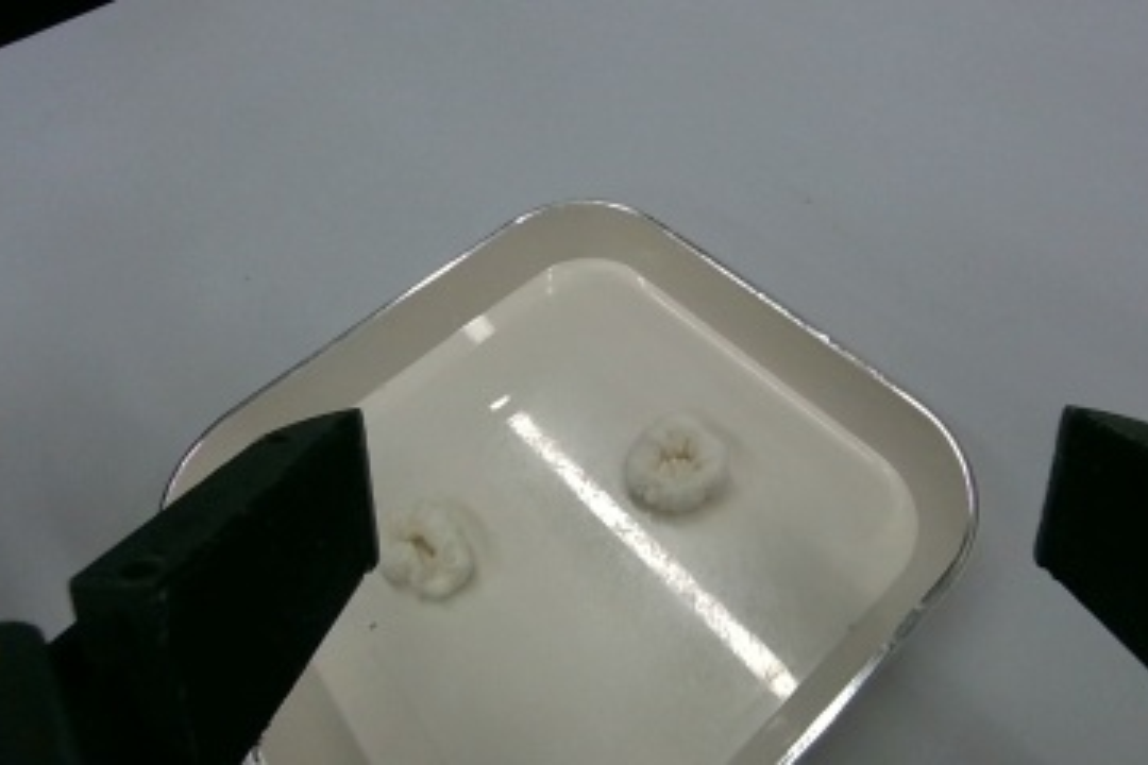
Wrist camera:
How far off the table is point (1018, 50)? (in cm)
Its height is 0.0 cm.

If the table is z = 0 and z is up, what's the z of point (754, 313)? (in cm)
It's 1.5 cm up.

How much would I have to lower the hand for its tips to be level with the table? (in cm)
I'd estimate 6.0 cm.

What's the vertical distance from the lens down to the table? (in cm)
It's 15.7 cm up.

